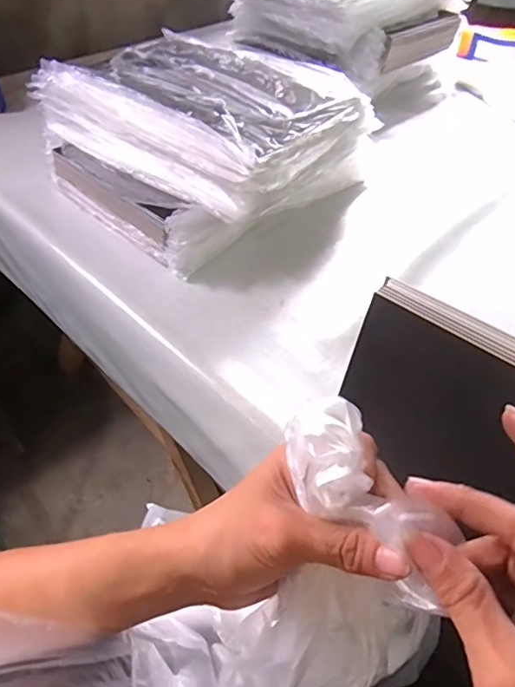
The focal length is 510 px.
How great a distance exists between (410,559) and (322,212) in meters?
0.60

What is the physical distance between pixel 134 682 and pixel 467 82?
121.2 cm

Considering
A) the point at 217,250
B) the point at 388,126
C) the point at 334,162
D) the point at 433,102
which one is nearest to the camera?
the point at 217,250

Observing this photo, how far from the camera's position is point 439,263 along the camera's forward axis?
66.2 centimetres

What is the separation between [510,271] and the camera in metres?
0.67

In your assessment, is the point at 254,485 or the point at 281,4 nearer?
the point at 254,485

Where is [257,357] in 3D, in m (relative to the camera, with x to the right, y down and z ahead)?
(-0.001, 0.015, 0.542)

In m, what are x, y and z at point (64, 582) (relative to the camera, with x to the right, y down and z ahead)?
(-0.105, 0.130, 0.274)

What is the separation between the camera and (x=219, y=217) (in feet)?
1.90

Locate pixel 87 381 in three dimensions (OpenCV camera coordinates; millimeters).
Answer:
(-469, 103, 1374)

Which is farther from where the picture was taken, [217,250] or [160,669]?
[217,250]

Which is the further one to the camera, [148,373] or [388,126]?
[388,126]

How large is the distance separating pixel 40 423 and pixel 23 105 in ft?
2.68

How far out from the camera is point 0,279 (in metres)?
1.19

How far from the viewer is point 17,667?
0.22 meters

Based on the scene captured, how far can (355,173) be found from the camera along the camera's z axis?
0.77 metres

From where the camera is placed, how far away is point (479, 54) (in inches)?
44.60

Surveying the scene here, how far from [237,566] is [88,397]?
4.078 ft

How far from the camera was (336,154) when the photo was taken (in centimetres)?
69.8

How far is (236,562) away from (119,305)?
414 mm

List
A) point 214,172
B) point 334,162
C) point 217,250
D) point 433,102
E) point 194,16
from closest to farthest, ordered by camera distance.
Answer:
point 214,172 < point 217,250 < point 334,162 < point 433,102 < point 194,16

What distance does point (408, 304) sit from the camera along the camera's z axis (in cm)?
30.5

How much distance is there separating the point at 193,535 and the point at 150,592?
1.64 inches
